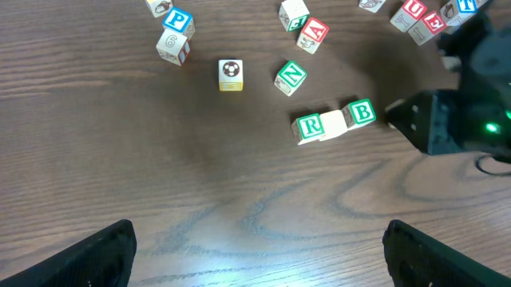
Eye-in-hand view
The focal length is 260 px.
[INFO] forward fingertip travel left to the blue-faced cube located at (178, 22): 11.5 inches
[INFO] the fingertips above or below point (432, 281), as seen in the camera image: above
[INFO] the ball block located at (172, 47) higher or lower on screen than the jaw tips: higher
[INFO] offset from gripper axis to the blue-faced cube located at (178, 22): left 4.0 inches; up 2.6 inches
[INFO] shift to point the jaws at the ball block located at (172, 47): left 4.2 inches; up 1.5 inches
